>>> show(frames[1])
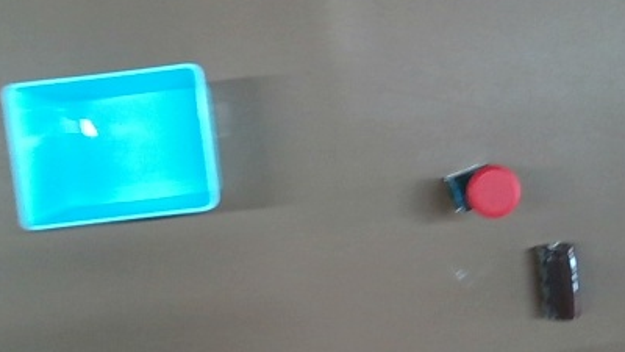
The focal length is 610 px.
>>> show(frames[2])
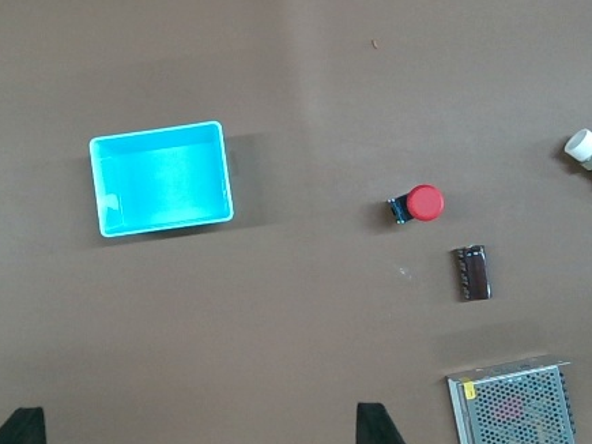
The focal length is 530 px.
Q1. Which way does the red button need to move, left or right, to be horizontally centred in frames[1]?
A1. left

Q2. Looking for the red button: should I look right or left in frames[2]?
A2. right

